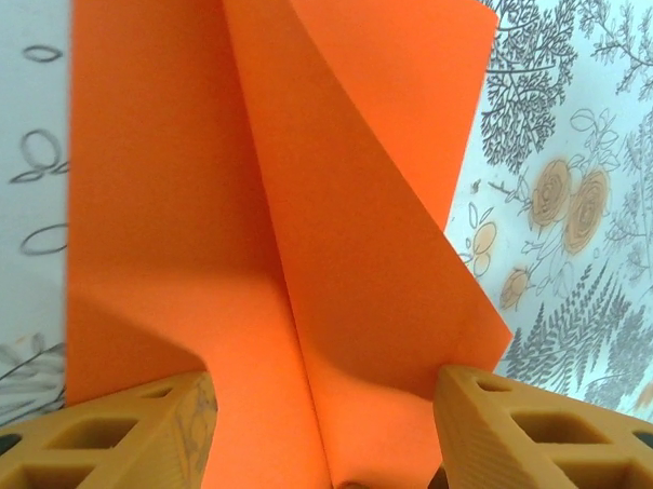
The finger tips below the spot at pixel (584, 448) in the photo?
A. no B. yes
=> A. no
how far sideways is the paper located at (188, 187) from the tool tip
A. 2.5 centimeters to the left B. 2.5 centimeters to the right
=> A. 2.5 centimeters to the left
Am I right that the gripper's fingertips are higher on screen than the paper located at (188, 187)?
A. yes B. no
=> B. no
